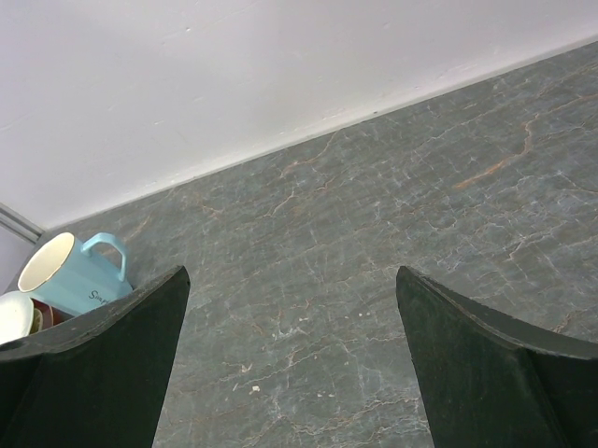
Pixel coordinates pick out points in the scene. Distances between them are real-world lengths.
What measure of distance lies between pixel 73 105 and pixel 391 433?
62.6 centimetres

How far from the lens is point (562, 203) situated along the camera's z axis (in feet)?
1.019

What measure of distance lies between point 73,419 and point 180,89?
0.537 m

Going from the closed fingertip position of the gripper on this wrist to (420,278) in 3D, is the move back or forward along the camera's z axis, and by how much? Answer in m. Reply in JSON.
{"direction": "back", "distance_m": 0.023}

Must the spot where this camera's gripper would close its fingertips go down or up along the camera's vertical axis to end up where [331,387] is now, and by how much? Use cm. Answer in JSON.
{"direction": "down", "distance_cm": 11.5}

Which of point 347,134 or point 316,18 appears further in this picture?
point 347,134

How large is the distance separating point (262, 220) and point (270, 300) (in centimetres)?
12.3

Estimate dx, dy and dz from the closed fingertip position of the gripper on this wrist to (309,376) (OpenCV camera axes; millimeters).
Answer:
(13, 112, 168)

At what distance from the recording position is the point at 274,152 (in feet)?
1.850

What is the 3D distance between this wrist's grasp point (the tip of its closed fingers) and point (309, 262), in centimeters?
24.9

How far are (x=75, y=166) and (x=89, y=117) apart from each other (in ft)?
0.428

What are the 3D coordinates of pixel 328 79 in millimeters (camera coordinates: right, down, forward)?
(43, -201, 505)

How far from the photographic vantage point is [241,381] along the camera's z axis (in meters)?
0.344

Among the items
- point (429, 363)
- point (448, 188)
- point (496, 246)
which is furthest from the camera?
point (448, 188)

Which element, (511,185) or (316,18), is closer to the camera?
(511,185)

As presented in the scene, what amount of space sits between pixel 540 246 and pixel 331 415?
0.716ft

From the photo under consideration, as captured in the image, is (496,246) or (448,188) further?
(448,188)

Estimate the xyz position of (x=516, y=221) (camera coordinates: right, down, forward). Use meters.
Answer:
(0.193, -0.003, 0.319)

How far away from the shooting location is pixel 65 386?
70mm

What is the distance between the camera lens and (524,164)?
35.1 cm

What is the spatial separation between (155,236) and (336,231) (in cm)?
31.1

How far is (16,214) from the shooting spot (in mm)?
790

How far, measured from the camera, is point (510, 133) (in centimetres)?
38.1

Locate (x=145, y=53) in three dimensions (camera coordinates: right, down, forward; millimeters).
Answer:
(-210, -236, 500)

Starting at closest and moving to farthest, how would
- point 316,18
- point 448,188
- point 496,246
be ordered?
point 496,246 < point 448,188 < point 316,18

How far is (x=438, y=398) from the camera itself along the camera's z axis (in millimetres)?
107

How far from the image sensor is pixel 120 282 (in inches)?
18.74
